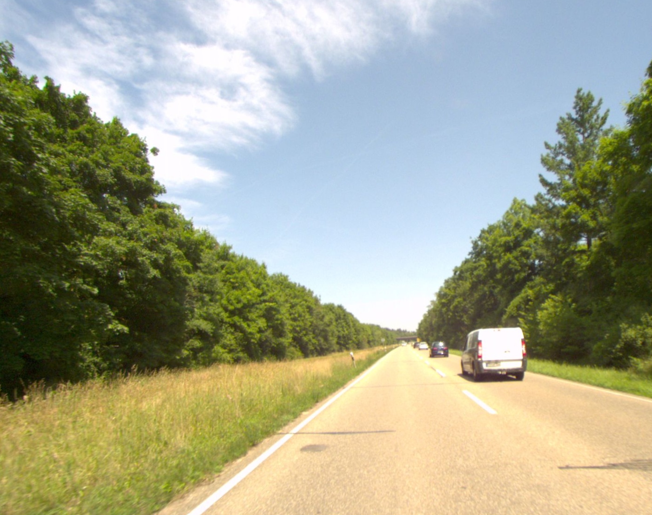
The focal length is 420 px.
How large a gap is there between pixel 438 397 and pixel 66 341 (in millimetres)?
13089

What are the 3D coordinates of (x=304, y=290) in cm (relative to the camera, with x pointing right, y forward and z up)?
(-343, 7898, -607)

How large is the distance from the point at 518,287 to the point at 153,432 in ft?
127

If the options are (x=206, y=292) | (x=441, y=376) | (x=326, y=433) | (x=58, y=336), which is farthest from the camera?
(x=206, y=292)

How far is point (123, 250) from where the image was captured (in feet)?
70.3

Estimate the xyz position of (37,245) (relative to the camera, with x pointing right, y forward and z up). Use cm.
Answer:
(-969, 1699, 18)

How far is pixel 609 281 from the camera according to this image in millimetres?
25038

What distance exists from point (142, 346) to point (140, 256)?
19.3 ft

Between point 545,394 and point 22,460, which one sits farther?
point 545,394

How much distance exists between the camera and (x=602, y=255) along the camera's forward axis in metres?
23.6

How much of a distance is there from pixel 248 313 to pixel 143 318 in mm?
15716

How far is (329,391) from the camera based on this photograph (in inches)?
545

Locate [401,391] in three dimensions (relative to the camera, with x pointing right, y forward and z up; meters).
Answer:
(2.59, 13.76, -4.50)

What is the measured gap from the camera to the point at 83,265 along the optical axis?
1621 centimetres

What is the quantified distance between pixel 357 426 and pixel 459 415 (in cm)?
224

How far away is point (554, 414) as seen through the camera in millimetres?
7730

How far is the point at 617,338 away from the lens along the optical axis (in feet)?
55.7

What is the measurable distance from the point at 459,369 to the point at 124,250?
1753 cm

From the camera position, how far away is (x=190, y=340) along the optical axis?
3477 cm

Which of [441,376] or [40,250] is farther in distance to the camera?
[441,376]

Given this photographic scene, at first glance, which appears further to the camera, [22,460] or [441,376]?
[441,376]

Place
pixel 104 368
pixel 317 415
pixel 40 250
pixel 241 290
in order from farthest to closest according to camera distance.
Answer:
pixel 241 290 → pixel 104 368 → pixel 40 250 → pixel 317 415

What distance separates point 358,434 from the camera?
7322 millimetres
